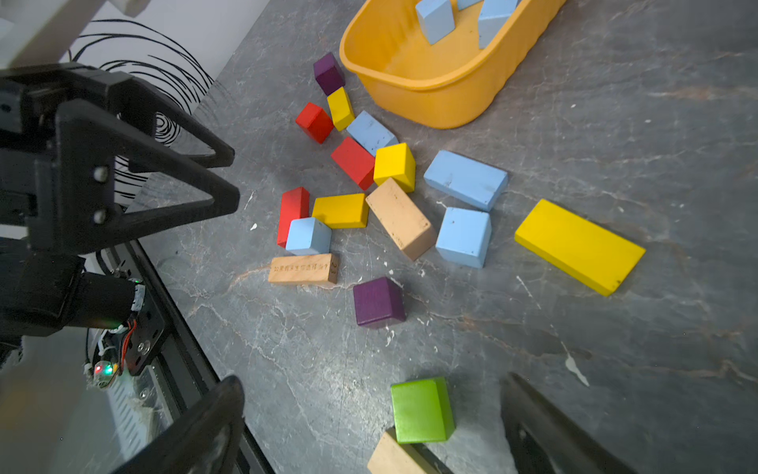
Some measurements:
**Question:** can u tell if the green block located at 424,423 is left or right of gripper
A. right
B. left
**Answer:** A

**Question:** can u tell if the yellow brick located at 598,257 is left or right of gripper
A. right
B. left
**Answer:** A

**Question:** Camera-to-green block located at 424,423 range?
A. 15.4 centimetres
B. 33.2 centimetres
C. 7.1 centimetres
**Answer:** A

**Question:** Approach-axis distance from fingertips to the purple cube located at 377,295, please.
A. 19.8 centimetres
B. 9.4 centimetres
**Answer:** B

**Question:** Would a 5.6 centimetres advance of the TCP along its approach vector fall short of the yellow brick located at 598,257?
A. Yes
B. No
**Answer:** A

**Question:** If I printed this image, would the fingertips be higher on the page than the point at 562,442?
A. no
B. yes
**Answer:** B

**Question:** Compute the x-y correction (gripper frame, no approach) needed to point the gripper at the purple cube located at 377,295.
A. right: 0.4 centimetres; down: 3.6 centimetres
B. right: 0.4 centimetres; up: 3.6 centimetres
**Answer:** A

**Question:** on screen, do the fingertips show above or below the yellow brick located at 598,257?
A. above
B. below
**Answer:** B

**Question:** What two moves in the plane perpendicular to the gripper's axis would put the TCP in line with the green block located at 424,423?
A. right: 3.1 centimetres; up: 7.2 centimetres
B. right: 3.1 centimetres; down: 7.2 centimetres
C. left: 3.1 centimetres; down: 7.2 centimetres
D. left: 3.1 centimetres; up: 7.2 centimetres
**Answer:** B

